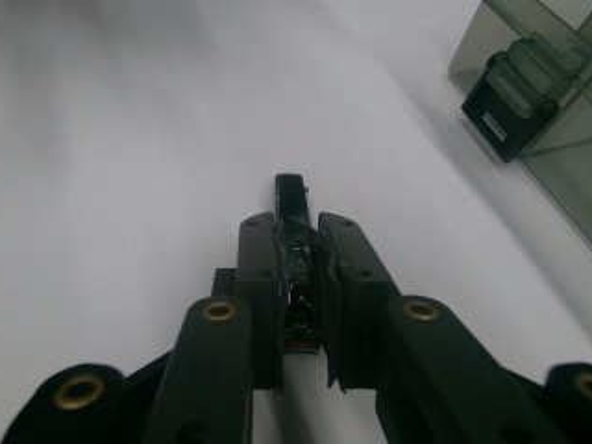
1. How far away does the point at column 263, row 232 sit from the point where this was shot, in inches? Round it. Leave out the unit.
4
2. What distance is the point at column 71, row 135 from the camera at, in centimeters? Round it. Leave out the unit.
13
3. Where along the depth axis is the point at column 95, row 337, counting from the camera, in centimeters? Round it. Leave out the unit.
10
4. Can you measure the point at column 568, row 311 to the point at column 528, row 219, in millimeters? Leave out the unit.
31
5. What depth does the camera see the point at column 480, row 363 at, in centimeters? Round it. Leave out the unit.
6
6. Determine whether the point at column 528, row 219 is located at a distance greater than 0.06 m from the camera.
Yep.
